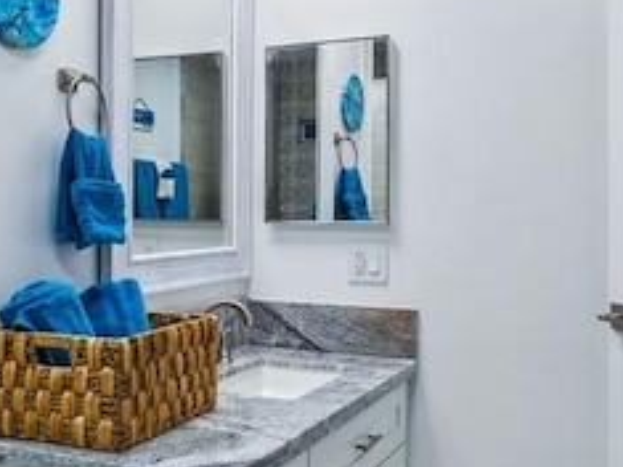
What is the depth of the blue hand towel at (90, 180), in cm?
175.4
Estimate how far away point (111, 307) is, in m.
1.729
